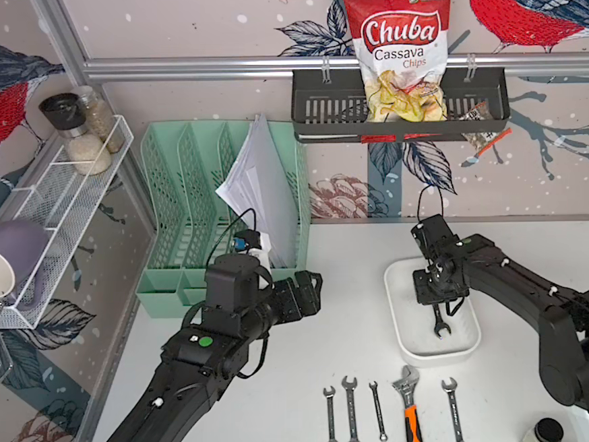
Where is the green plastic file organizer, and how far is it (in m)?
(184, 165), 1.043 m
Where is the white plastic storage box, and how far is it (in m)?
(415, 328), 1.020 m
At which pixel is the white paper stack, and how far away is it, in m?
(260, 183), 0.952 m
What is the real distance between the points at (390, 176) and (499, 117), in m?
0.339
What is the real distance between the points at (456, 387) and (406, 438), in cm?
14.4
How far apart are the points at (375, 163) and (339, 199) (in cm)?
13.7
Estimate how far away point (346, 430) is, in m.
0.894
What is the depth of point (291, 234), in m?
1.159
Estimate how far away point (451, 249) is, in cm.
79.0
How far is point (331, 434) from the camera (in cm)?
88.7
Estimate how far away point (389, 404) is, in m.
0.925
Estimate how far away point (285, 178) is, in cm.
115.9
